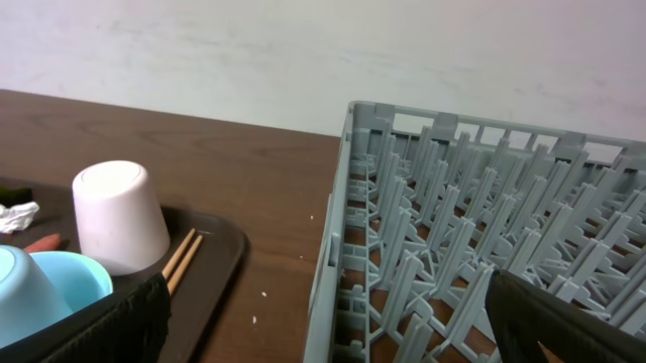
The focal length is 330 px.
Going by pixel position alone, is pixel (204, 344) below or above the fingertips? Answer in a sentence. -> Pixel (204, 344) appears below the fingertips in the frame.
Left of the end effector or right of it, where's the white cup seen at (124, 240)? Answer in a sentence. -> Relative to the gripper, the white cup seen at (124, 240) is on the left.
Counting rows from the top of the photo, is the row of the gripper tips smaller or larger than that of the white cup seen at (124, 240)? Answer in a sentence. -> The row number is larger for the gripper tips.
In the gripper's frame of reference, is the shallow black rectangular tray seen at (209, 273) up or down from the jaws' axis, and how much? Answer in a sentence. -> In the gripper's own frame, the vertical correction needed to align with the shallow black rectangular tray seen at (209, 273) is 135 mm down.
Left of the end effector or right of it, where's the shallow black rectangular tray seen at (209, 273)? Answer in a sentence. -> Relative to the gripper, the shallow black rectangular tray is on the left.
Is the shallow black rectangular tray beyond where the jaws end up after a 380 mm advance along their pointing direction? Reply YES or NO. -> NO.
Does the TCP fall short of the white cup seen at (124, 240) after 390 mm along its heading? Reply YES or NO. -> NO.
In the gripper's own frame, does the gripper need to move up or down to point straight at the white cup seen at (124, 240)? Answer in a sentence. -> For pointing at the white cup seen at (124, 240), the required vertical shift in the gripper's frame is down.
